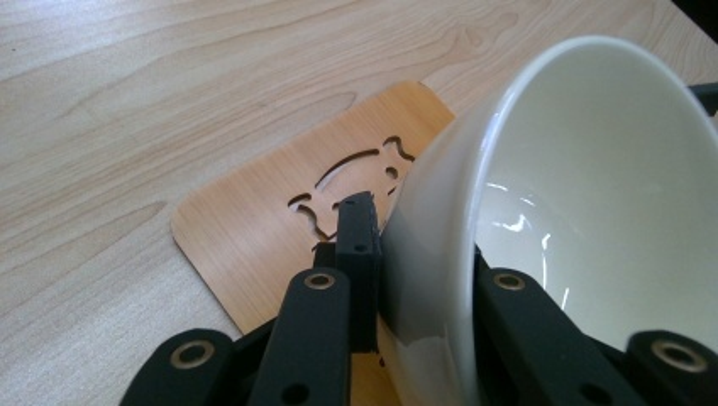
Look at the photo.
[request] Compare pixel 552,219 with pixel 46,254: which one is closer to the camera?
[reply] pixel 46,254
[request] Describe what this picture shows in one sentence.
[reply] A black gripper is holding the side of a glossy white bowl over a thin wooden board with a cut-out design, on a light wood-grain table.
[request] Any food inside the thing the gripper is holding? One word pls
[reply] No
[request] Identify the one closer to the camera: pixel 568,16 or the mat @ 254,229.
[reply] mat @ 254,229
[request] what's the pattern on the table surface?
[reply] Light wood grain
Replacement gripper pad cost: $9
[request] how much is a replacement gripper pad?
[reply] $9
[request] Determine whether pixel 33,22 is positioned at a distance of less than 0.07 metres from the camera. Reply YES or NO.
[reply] NO.
